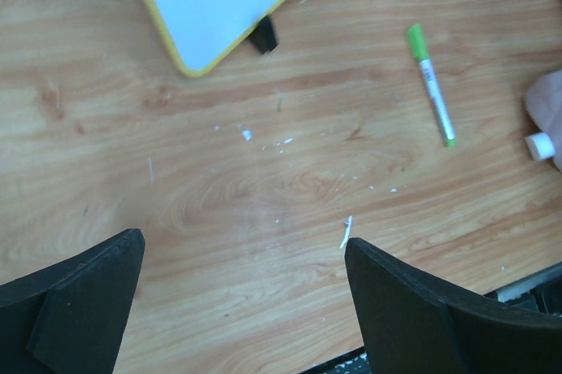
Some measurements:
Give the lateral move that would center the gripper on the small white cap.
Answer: Right 33.2 cm
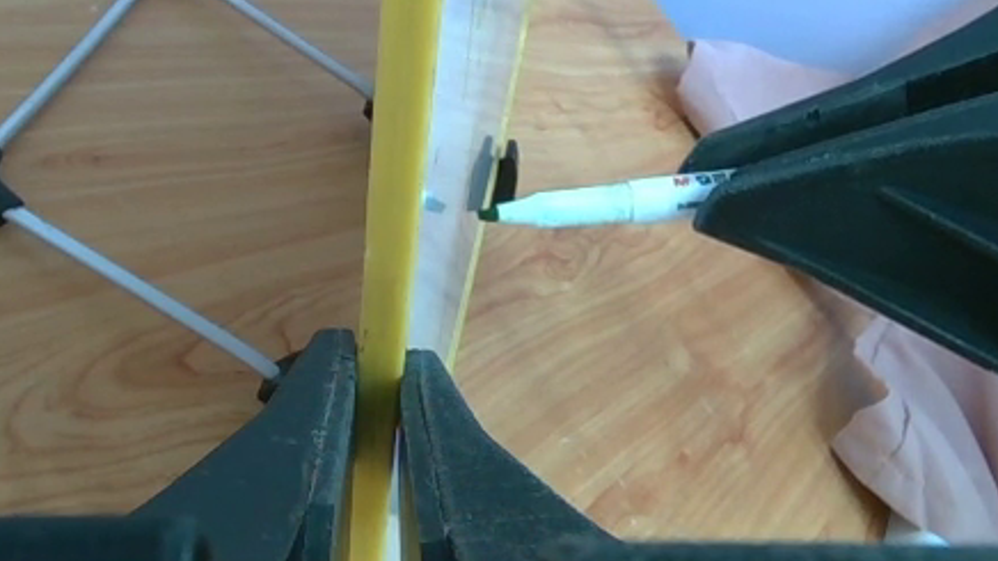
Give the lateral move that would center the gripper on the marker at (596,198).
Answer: Right 4.6 cm
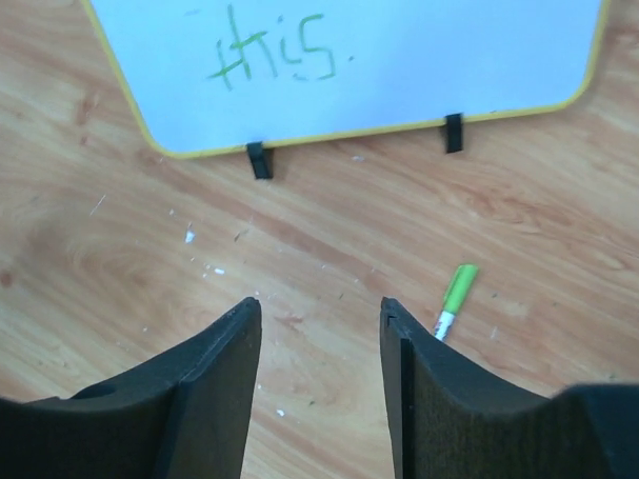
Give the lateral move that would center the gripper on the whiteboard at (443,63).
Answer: Right 8.2 cm
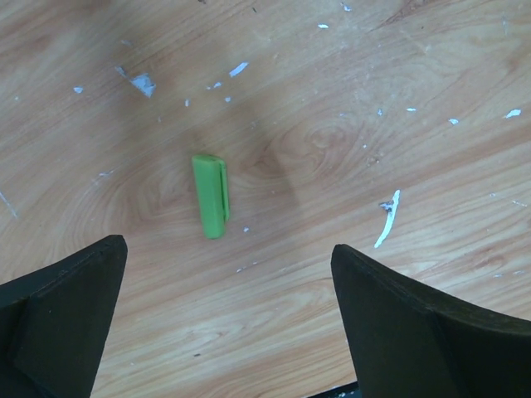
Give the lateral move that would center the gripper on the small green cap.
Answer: Left 0.8 cm
